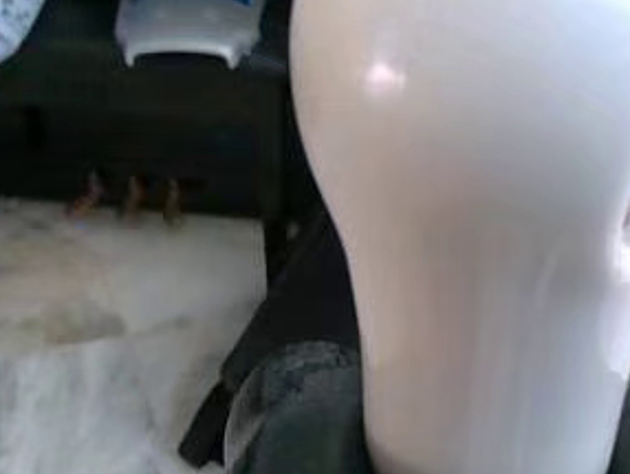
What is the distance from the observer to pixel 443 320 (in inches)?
2.41

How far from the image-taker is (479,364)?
0.062 meters

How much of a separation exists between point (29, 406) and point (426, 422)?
1116 millimetres

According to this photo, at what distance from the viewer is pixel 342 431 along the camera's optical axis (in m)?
0.074

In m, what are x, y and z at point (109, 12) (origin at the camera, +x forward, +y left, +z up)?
(1.058, 0.227, 0.248)

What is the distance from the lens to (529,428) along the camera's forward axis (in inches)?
2.50

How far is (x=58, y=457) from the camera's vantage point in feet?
3.410

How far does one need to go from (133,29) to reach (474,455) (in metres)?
1.001

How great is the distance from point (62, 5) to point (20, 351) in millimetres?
437

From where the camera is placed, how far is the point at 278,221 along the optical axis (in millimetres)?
1121

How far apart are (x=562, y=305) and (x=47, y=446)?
1.076 metres

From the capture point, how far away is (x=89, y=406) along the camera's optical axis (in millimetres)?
1106

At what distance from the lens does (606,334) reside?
0.201 ft

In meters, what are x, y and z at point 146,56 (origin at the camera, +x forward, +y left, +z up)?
(1.003, 0.177, 0.190)

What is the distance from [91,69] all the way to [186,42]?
11.1 cm

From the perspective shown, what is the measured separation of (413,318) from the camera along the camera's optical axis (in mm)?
63

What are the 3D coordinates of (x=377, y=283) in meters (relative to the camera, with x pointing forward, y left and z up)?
(0.064, -0.005, -0.003)
